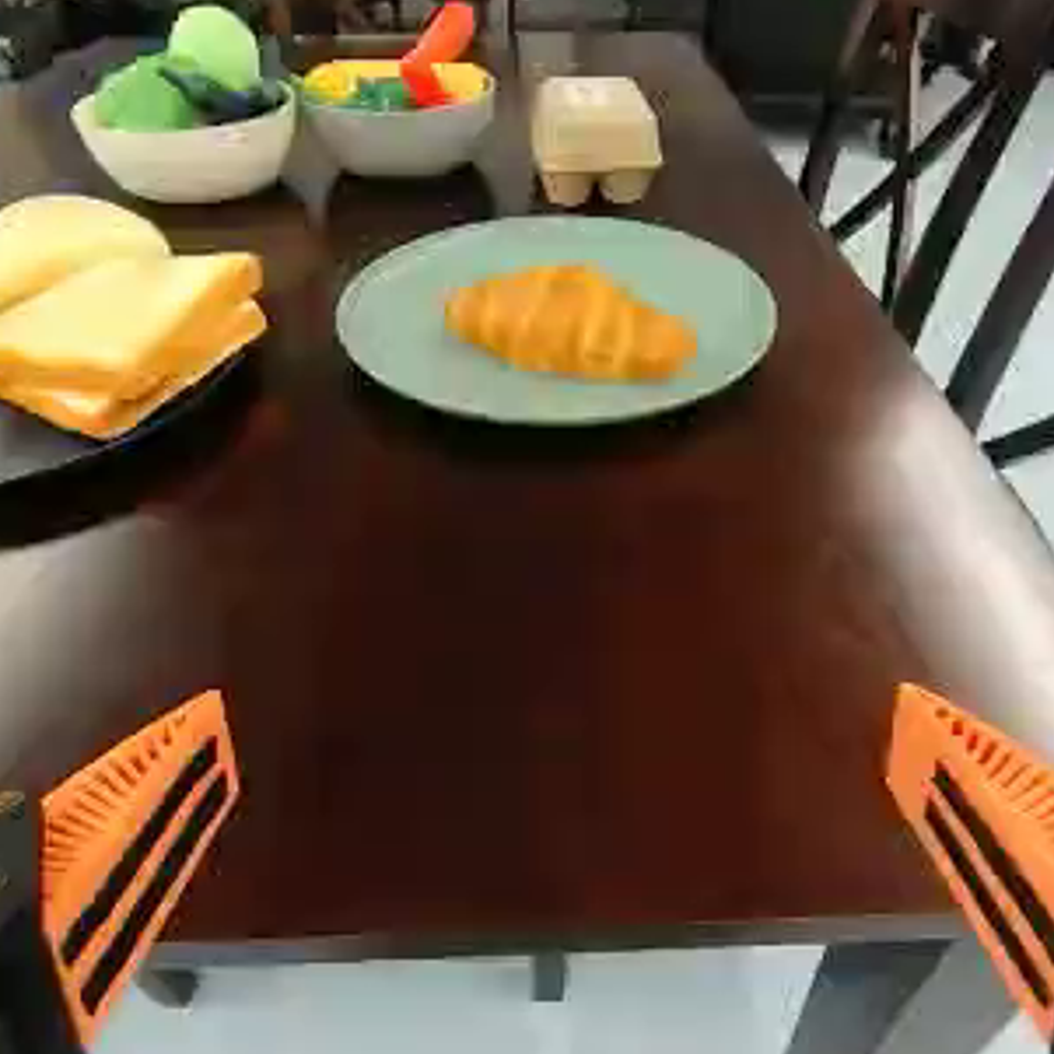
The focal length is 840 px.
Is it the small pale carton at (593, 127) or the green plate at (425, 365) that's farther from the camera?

small pale carton

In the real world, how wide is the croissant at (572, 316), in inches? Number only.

2.3

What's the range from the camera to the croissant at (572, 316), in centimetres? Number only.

43.8

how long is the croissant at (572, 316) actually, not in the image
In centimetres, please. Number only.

13.3

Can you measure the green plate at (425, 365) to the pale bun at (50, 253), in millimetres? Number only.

220

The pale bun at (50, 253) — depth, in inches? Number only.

18.2

